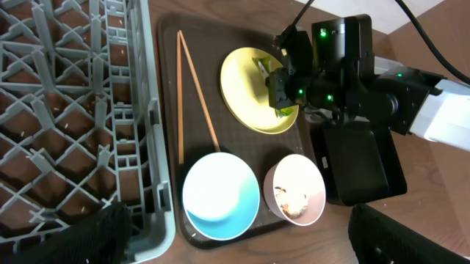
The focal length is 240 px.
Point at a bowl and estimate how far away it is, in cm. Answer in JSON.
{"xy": [221, 187], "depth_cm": 37.7}
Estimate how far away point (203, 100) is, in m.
0.412
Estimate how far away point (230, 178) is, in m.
0.378
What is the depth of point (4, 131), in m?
0.269
